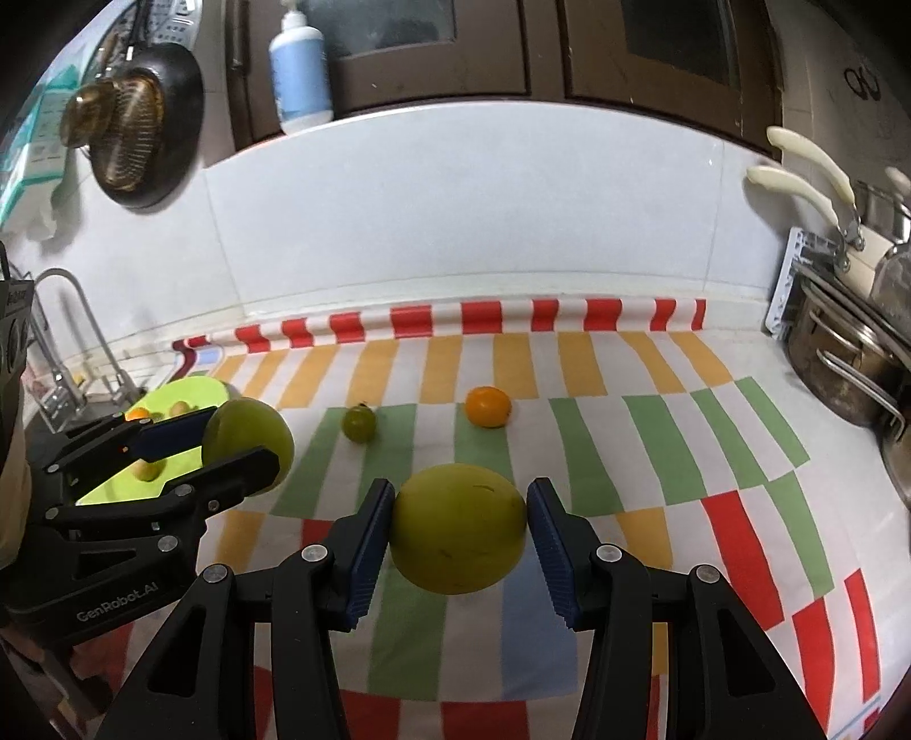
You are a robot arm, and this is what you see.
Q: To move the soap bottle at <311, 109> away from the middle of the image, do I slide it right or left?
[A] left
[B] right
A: A
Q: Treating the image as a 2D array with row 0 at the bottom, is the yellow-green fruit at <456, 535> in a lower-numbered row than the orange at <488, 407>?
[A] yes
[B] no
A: A
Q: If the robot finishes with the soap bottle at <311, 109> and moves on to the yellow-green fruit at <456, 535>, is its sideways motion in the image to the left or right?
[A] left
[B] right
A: B
